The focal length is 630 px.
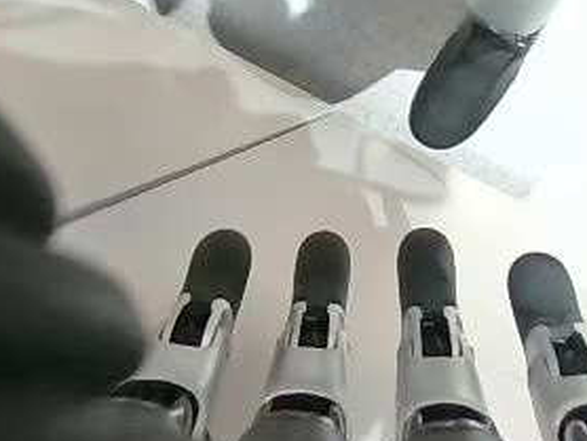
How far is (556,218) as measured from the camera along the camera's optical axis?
57.1cm

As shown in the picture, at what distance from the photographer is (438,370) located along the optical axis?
96mm

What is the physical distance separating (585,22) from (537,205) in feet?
0.53

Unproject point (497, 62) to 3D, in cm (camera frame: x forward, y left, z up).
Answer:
(53.5, -17.3, 13.4)

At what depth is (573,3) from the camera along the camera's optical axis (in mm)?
538

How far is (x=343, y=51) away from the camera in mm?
582

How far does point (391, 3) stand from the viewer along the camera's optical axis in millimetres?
565

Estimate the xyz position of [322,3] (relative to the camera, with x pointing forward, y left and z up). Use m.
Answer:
(0.577, -0.026, 0.193)

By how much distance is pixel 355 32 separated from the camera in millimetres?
576

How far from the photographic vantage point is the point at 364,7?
0.57 metres

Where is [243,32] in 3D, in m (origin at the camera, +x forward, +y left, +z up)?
(0.595, 0.044, 0.172)

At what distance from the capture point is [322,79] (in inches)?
23.26

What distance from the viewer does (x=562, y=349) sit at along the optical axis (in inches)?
3.84
